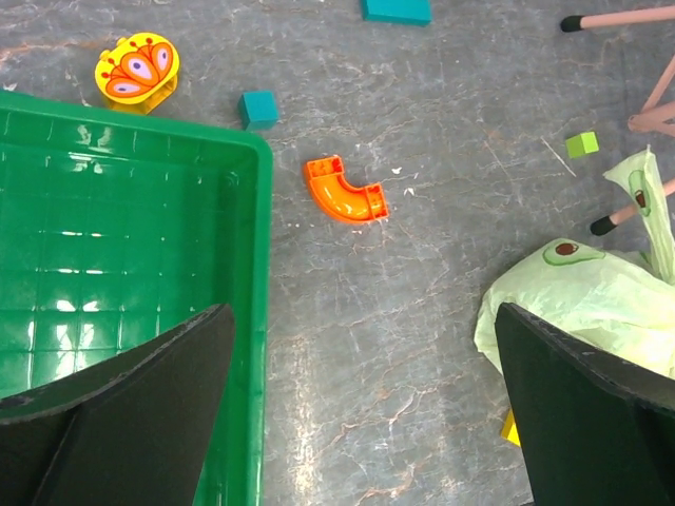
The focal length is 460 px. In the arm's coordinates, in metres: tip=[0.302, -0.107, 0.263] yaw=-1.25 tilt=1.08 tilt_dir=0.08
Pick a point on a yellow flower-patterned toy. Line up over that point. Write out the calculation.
Yellow flower-patterned toy: pixel (136, 69)
Going straight down, the gripper lands at: (253, 318)
Gap right in the image ≈ -0.087 m
Gap up in the image ≈ 0.180 m
Image right, in the arm's axes = (cos(yaw), sin(yaw)) = (cos(-1.25), sin(-1.25)) = (0.315, -0.949)
Image up, in the arm's axes = (-sin(yaw), cos(yaw)) = (0.949, 0.315)
Move = gap right × image right + gap up × image up = -0.087 × (0.315, -0.949) + 0.180 × (0.949, 0.315) = (0.143, 0.139) m
Target = tip + move = (0.302, -0.107) + (0.143, 0.139) = (0.445, 0.032) m
Length of the move = √(0.143² + 0.139²) = 0.199 m
Lined up before moving (within 0.02 m)? 0.199 ≥ 0.02, so no
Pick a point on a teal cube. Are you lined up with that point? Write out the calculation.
Teal cube: pixel (258, 110)
Going straight down, the gripper lands at: (253, 318)
Gap right in the image ≈ 0.004 m
Gap up in the image ≈ 0.170 m
Image right, in the arm's axes = (cos(yaw), sin(yaw)) = (cos(-1.25), sin(-1.25)) = (0.315, -0.949)
Image up, in the arm's axes = (-sin(yaw), cos(yaw)) = (0.949, 0.315)
Move = gap right × image right + gap up × image up = 0.004 × (0.315, -0.949) + 0.170 × (0.949, 0.315) = (0.163, 0.050) m
Target = tip + move = (0.302, -0.107) + (0.163, 0.050) = (0.465, -0.057) m
Length of the move = √(0.163² + 0.050²) = 0.170 m
Lined up (within 0.02 m)? 0.170 ≥ 0.02, so no
